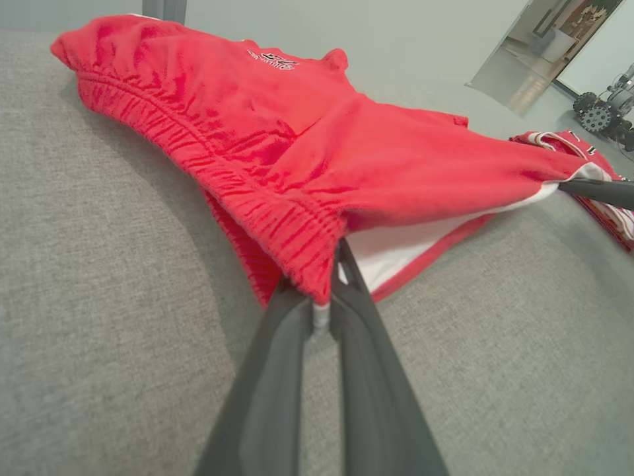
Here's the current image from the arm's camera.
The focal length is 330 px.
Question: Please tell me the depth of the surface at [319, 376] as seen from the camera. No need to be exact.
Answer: 13 centimetres.

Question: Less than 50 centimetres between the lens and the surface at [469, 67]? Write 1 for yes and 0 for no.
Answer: 0

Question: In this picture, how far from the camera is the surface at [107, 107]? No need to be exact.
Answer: 15 centimetres.

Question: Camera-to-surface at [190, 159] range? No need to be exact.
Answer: 14 centimetres.

